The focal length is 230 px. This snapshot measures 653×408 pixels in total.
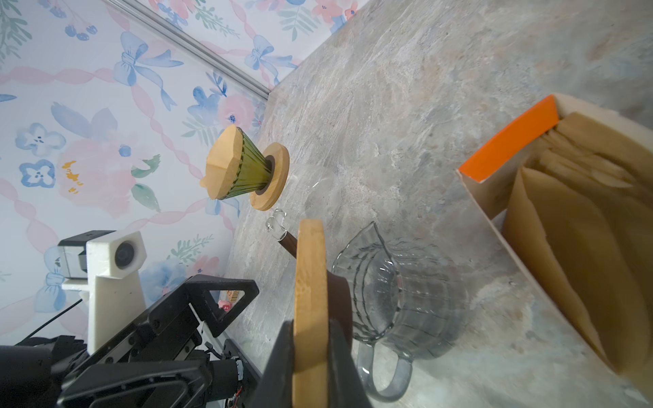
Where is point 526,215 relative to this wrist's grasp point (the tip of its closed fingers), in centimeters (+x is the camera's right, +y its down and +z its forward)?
(12.0, -4.5, 3.1)

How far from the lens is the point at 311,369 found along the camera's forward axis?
0.07m

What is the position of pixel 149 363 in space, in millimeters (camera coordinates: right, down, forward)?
(-100, 95, 145)

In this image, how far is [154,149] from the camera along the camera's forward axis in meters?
0.66

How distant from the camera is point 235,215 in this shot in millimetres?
802

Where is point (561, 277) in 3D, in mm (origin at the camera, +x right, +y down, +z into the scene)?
(131, 36, 119)

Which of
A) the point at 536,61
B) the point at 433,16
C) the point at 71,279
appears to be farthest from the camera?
the point at 433,16

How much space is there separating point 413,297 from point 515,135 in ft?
0.39

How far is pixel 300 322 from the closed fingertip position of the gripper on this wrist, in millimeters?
19

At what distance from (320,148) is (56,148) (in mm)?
617

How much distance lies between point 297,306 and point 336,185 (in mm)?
318

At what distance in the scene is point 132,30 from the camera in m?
0.65

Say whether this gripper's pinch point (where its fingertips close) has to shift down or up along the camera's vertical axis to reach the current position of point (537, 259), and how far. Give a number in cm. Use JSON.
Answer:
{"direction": "up", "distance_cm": 2.1}

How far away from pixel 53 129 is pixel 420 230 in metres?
0.80

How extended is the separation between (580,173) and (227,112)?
0.86 metres

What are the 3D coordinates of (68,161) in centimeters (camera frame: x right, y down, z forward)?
(-57.5, -9.5, 54.8)

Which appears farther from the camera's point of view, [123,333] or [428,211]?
[428,211]

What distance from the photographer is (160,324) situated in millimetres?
207

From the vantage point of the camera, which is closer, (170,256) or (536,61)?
(536,61)

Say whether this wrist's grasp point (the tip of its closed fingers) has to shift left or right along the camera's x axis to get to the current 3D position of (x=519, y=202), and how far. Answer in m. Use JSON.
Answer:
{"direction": "right", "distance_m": 0.122}

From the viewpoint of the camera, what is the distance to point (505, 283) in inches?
7.70

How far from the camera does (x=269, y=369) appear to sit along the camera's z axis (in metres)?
0.07

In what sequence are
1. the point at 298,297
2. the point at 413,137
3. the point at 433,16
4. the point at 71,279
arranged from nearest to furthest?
the point at 298,297
the point at 71,279
the point at 413,137
the point at 433,16

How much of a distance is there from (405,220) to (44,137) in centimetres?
78.3

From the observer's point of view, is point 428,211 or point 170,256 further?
point 170,256

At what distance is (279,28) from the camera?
0.62 m

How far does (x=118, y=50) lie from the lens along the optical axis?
626mm
